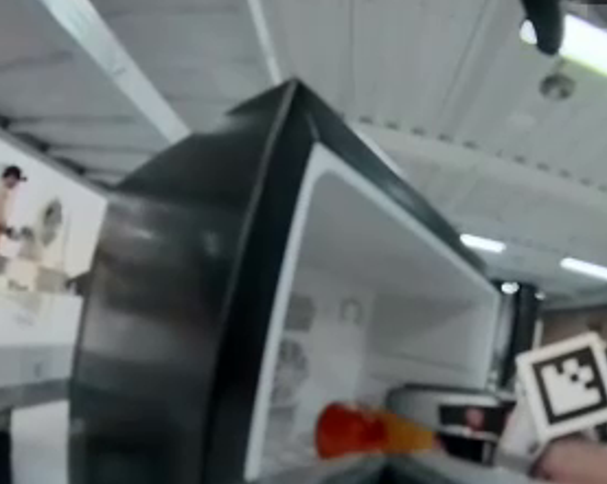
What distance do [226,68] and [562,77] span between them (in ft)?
4.99

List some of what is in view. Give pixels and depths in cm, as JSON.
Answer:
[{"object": "fridge", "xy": [202, 342], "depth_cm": 13.6}, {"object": "red food", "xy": [349, 432], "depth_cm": 28.9}]

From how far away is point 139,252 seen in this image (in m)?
0.23

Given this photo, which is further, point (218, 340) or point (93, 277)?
point (93, 277)

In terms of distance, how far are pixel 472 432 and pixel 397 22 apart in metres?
2.18

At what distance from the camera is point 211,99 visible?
1.26 meters

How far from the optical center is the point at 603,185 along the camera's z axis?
89.99 inches

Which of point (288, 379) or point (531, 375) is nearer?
point (531, 375)

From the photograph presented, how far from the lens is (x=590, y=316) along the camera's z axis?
3.93 metres

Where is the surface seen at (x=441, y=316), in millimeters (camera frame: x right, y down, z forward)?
(196, 106, 436)

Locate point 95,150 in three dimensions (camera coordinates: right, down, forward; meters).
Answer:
(-0.529, -0.239, 0.810)

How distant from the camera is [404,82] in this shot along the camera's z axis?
2223mm

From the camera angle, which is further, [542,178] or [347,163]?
[542,178]

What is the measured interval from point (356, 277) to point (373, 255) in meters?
0.14

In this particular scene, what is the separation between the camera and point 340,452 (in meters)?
0.28

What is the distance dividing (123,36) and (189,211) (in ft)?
3.83

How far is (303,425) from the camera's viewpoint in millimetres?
416

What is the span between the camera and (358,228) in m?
0.25
